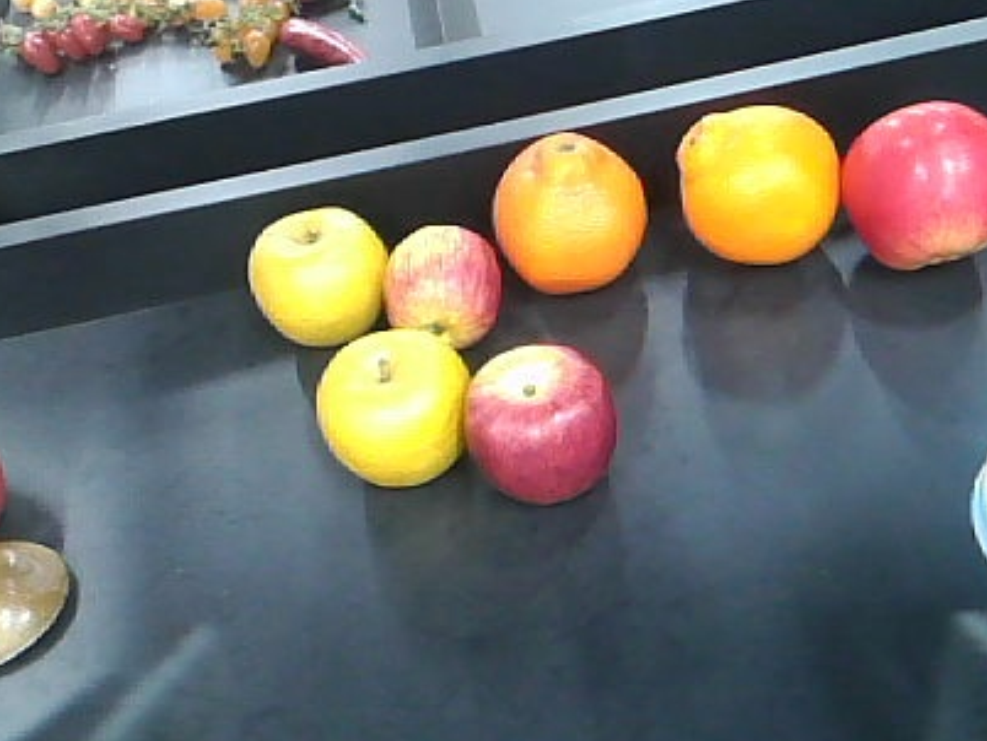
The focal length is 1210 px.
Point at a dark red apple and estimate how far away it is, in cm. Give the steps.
Pixel: (929, 177)
Opposite edges: (911, 107), (947, 257)
Size in pixels = √((947 − 911)² + (257 − 107)²) = 154 px
Actual size ≈ 8.5 cm
Depth = focal length × actual size ÷ size in pixels = 1210 × 8.5 ÷ 154 = 66.8 cm
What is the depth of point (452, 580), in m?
0.601
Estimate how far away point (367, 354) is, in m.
0.627
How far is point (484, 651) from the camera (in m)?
0.570
